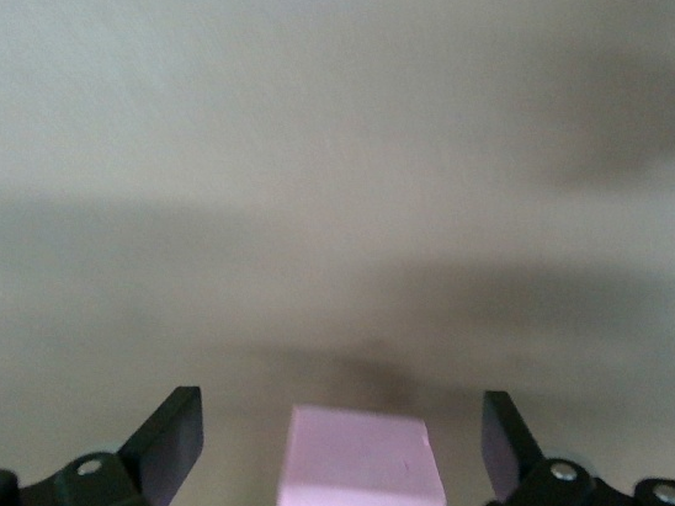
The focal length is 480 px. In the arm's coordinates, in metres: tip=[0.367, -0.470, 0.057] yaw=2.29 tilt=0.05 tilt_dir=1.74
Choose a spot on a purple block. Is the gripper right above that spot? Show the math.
Purple block: pixel (360, 468)
Spot straight below the gripper: (345, 350)
Gap right in the picture ≈ 0.005 m
Gap up in the picture ≈ -0.019 m
Picture right, in the arm's axes = (cos(yaw), sin(yaw)) = (cos(2.29), sin(2.29)) = (-0.659, 0.752)
Picture up, in the arm's axes = (-sin(yaw), cos(yaw)) = (-0.752, -0.659)
Move = gap right · picture right + gap up · picture up = 0.005 · (-0.659, 0.752) + (-0.019) · (-0.752, -0.659) = (0.011, 0.016) m
Goal = tip + move = (0.367, -0.470) + (0.011, 0.016) = (0.378, -0.454) m
Length of the move = √(0.011² + 0.016²) = 0.019 m
Lined up (within 0.02 m)? 0.019 < 0.02, so yes
